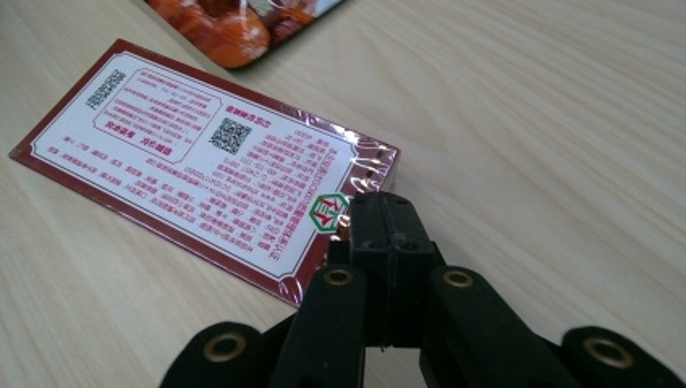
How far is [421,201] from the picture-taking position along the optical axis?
13.3cm

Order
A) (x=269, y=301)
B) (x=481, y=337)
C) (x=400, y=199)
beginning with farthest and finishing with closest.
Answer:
(x=269, y=301)
(x=400, y=199)
(x=481, y=337)

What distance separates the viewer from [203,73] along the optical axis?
6.26 inches

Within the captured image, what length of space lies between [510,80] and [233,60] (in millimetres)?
120

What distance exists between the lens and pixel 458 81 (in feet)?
0.502

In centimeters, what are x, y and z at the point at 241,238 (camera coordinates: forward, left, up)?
(12.9, 3.7, -1.6)

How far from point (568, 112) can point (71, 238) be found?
203 millimetres

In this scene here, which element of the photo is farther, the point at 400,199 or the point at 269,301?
the point at 269,301

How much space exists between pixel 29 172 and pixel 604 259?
0.734 feet

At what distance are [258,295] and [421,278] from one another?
0.224 ft

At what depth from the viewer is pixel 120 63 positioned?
0.536ft

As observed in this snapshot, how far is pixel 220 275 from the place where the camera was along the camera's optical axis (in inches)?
4.91

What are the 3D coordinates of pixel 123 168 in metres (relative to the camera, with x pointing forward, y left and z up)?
(0.142, 0.089, 0.010)

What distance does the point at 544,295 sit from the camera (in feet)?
0.389

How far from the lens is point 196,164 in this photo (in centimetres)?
14.2

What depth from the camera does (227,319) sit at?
119 mm

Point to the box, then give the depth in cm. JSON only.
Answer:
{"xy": [201, 152], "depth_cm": 14.4}

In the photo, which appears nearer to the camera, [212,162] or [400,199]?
[400,199]
